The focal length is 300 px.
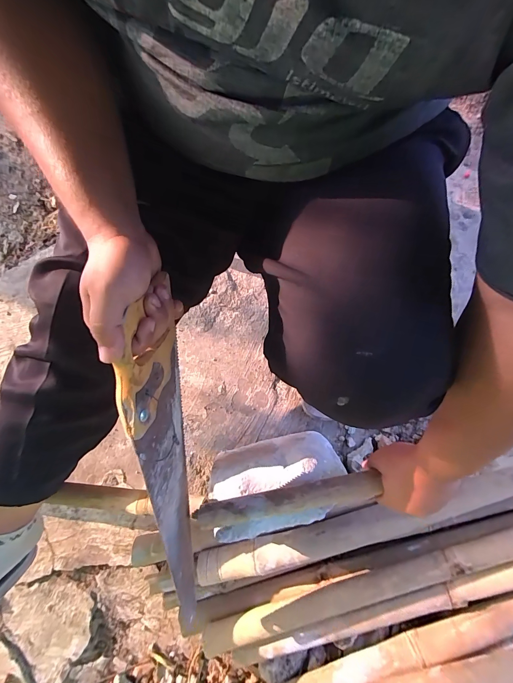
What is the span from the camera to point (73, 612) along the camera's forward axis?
0.592 meters

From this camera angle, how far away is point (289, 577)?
22.06 inches

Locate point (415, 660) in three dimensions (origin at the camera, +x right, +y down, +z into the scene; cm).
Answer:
(26.0, 52.1, 48.7)

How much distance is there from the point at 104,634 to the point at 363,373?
0.773 meters

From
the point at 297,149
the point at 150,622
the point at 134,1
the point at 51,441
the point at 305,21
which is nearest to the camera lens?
the point at 305,21

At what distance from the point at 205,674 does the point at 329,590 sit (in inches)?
12.60

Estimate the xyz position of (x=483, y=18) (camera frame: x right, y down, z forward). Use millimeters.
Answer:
(99, -141, 130)

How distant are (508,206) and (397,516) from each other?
0.503 m

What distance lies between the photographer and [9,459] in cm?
39.0

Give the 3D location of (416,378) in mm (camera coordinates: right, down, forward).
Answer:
(131, 30, 244)

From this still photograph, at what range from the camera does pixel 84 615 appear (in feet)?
1.941

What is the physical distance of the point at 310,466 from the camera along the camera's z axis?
1.509ft

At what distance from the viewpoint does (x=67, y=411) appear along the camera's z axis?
0.385 meters

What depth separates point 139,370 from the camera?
0.280 meters

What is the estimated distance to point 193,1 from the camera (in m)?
0.172

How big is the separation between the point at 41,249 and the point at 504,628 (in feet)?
3.846

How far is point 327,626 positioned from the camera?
19.66 inches

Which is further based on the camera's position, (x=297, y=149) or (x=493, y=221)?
(x=297, y=149)

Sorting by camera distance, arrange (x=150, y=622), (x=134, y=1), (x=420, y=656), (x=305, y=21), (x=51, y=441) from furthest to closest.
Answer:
(x=150, y=622)
(x=420, y=656)
(x=51, y=441)
(x=134, y=1)
(x=305, y=21)

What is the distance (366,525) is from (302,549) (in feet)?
0.383

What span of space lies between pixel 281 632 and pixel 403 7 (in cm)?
73.8

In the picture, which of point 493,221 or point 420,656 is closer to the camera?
point 493,221

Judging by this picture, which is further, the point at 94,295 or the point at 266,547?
the point at 266,547
